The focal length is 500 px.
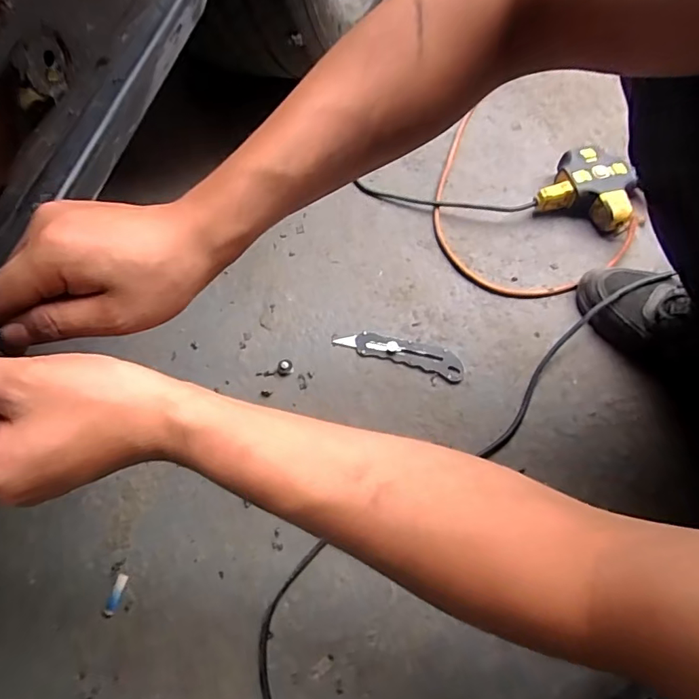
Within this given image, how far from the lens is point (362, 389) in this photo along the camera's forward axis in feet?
1.972

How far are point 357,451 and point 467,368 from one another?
1.229 ft

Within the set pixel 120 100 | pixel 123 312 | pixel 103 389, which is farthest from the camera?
pixel 120 100

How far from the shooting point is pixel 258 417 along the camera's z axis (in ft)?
0.844

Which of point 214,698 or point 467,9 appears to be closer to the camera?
point 467,9

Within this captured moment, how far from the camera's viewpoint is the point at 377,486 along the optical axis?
0.815 feet

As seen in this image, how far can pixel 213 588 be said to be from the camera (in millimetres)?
512

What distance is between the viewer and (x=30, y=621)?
0.499 m

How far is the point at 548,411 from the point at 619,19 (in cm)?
41.4

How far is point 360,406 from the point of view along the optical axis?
59.4cm

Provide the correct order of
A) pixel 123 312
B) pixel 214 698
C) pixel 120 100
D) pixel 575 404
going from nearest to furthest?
1. pixel 123 312
2. pixel 120 100
3. pixel 214 698
4. pixel 575 404

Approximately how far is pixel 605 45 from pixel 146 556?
1.887 feet

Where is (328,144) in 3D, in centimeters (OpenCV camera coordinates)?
(-1.1, -11.4, 27.9)

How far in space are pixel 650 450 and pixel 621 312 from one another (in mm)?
161

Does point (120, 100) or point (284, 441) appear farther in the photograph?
point (120, 100)

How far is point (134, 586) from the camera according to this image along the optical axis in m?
0.511

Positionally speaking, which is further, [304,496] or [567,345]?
[567,345]

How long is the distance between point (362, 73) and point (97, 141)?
0.587 ft

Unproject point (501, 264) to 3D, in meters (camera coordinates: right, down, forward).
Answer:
(0.203, -0.114, 0.673)

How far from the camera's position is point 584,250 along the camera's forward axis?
67.8cm

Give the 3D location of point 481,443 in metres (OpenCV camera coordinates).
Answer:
(0.149, 0.106, 0.568)

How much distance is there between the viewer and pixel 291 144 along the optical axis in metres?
0.274

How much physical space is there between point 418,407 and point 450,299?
0.511ft
